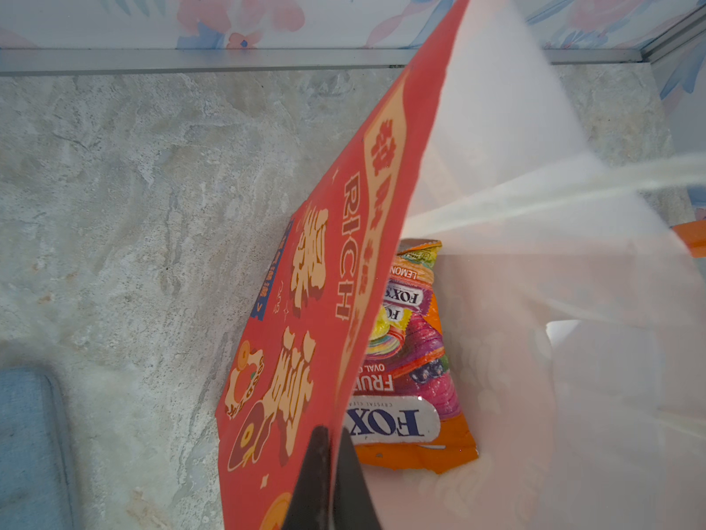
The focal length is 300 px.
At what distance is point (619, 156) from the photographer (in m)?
0.531

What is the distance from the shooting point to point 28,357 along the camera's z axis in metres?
0.236

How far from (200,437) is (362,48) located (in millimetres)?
473

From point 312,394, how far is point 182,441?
247 mm

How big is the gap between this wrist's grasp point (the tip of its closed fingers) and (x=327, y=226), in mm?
80

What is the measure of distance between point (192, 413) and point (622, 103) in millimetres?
785

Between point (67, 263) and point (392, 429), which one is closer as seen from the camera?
point (392, 429)

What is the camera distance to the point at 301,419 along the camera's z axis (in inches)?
4.13

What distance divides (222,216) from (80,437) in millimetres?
223

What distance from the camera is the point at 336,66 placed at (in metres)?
0.380

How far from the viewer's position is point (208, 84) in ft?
1.047

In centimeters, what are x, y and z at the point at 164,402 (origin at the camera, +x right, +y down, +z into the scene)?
(-17.8, 12.1, 26.5)

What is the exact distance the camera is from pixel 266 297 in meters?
0.237

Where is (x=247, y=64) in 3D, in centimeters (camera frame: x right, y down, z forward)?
(-12.5, -21.8, 34.5)

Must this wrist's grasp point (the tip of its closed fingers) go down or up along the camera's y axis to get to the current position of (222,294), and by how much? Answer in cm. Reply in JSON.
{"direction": "up", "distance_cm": 2.4}

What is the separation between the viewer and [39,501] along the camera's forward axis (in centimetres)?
20.3

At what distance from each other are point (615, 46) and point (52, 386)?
93.5 cm

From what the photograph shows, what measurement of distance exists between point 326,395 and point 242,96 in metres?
0.341

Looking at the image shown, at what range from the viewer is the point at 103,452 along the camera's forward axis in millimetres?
244

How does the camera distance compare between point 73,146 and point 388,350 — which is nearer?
point 388,350

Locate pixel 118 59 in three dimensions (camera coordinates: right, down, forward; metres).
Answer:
(-0.245, -0.200, 0.298)

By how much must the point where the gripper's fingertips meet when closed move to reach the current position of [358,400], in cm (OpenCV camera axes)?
(1.0, 4.2, 12.7)

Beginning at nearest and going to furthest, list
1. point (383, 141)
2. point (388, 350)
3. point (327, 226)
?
point (383, 141) < point (327, 226) < point (388, 350)

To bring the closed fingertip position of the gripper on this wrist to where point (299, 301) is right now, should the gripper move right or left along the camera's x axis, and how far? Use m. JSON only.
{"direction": "left", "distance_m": 0.021}

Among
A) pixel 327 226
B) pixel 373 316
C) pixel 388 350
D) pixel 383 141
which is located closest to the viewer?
pixel 373 316

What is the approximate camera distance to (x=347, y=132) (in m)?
0.368

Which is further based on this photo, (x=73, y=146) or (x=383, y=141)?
(x=73, y=146)
